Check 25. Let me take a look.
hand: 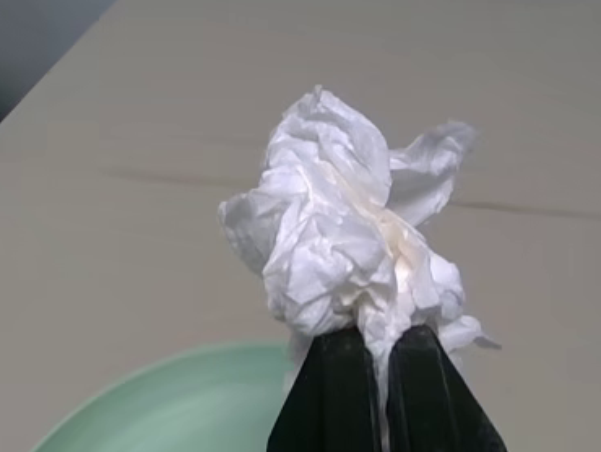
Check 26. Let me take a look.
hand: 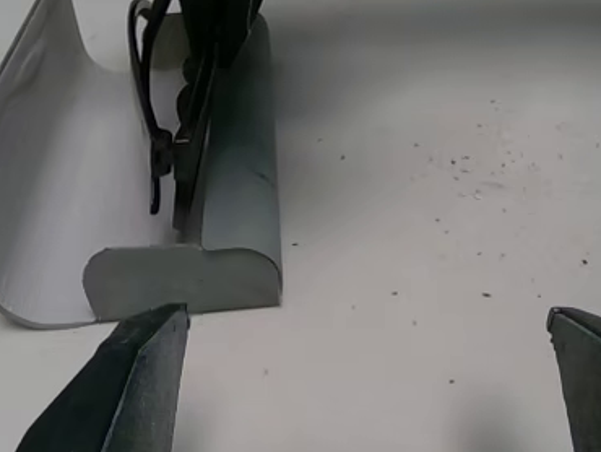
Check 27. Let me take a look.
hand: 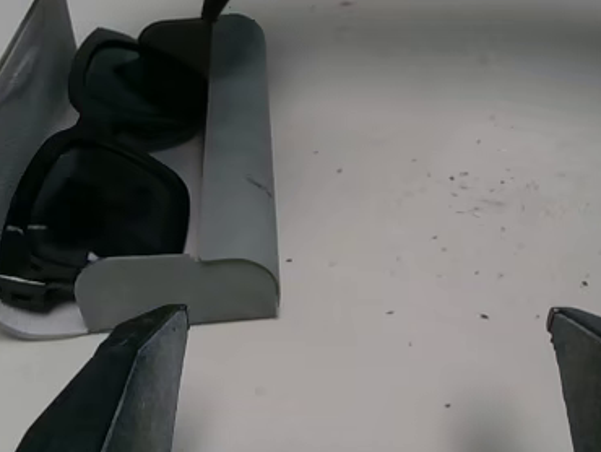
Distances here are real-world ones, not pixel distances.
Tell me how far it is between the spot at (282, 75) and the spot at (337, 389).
16.5 centimeters
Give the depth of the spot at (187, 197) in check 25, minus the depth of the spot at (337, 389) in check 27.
23.1 centimeters
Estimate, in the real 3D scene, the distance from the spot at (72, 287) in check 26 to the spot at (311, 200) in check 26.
8.4 centimeters
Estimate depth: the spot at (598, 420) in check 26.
9.6 centimeters
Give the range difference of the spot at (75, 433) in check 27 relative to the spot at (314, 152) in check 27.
-16.4 centimeters
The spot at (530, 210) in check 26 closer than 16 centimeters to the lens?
No
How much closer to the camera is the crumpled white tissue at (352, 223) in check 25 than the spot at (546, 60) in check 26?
15.8 centimeters
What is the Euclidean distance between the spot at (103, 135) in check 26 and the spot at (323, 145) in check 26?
9.0 centimeters
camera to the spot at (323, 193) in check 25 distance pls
12.5 centimeters
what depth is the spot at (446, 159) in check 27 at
23.6 centimeters
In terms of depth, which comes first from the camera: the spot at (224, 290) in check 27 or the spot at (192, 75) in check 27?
The spot at (224, 290) in check 27
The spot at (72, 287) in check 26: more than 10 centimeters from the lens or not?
Yes
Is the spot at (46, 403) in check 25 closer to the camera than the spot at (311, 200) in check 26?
No
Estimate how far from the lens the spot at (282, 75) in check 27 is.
28.8 centimeters
